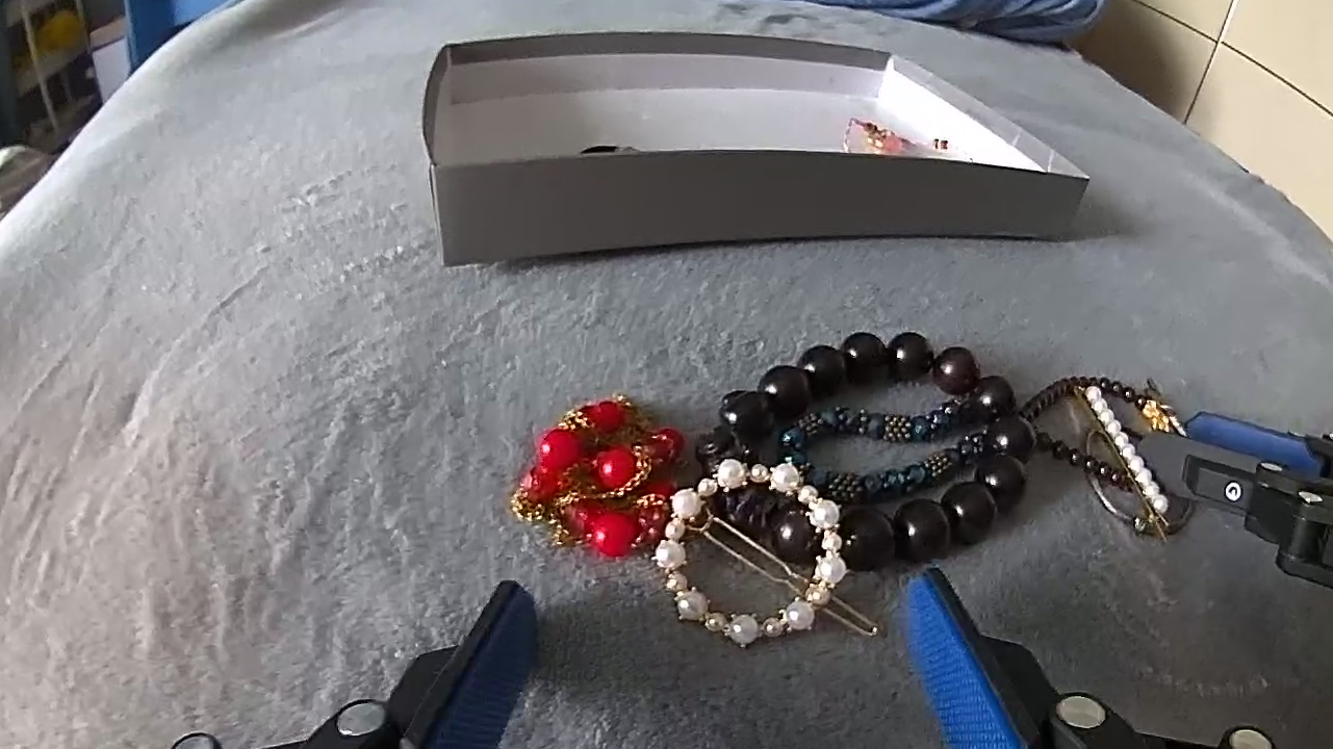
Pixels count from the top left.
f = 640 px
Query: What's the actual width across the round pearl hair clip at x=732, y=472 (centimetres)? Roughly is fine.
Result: About 4 centimeters.
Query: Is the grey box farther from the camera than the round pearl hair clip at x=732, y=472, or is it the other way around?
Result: My answer is the grey box.
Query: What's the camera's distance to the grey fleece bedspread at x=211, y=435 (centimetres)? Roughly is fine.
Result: The camera is 14 centimeters from the grey fleece bedspread.
